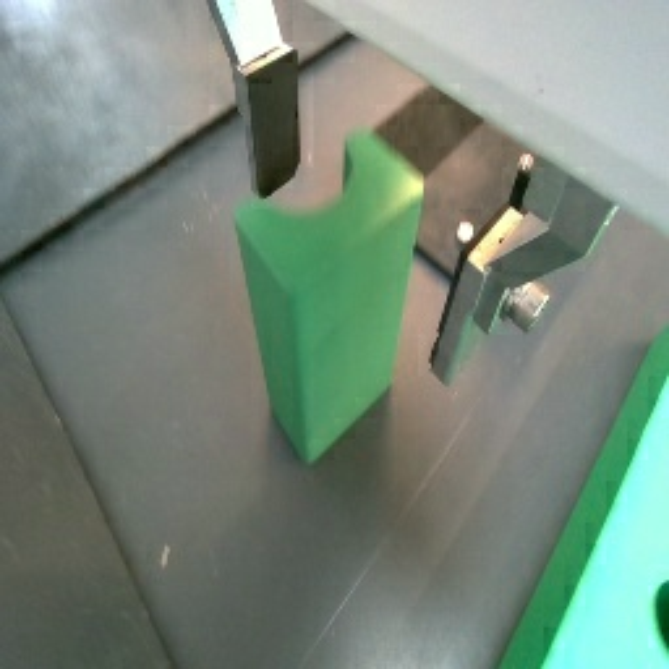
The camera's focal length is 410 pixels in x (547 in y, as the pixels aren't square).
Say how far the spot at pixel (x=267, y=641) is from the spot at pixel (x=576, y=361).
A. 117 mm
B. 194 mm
B
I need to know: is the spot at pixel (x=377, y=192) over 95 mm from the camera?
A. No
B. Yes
B
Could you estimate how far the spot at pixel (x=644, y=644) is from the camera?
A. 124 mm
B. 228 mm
A
